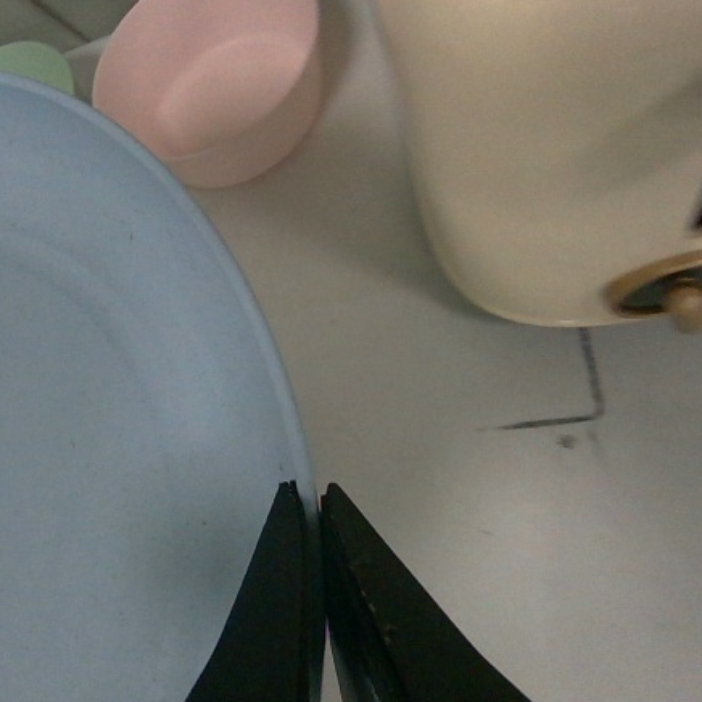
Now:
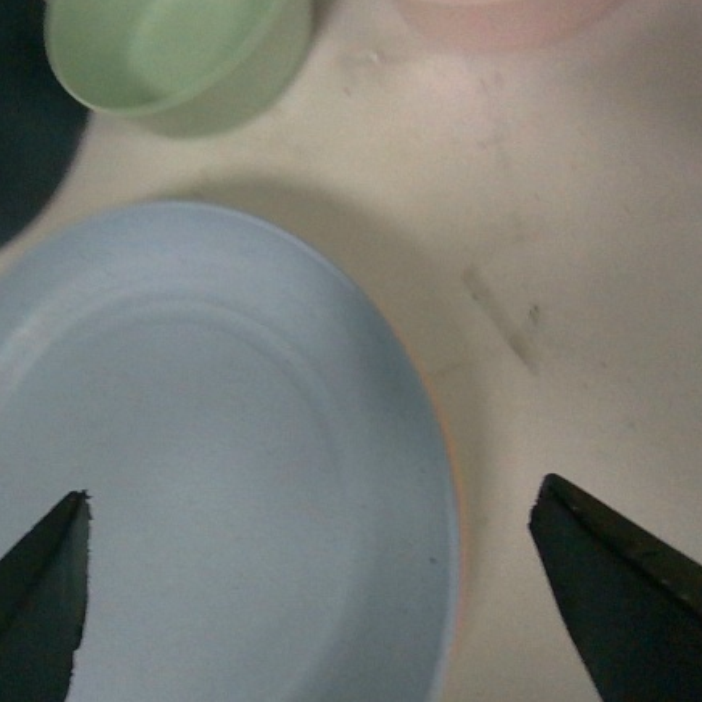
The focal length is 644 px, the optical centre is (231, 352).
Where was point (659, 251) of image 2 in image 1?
[300, 336]
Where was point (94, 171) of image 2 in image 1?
out of view
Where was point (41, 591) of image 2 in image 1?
on the gripper
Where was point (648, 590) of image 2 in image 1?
on the gripper
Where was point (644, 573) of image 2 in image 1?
on the gripper
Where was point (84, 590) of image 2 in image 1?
on the gripper
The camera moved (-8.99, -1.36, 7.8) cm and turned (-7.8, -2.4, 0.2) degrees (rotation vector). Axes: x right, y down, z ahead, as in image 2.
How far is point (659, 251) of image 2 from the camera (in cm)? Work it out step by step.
In image 1: (300, 336)
Lens distortion: small
Corrected for the turn = (300, 336) rotated by (7.8, 2.4, -0.2) degrees = (328, 247)
Shift in x = 328 - 659 = -331 px
Pixels from centre = 328 - 231 = 97 px
Depth = (focal length * move right - pixels from centre * move ahead) / shift = (644 * (-8.99) - 97 * 7.8) / (-331) = (-5789.56 - 756.6) / (-331) = -6546.16 / (-331) = 19.8 cm
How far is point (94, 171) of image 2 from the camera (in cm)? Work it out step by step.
In image 1: out of view, so can't triangulate
Estimated depth ~ 30.3 cm
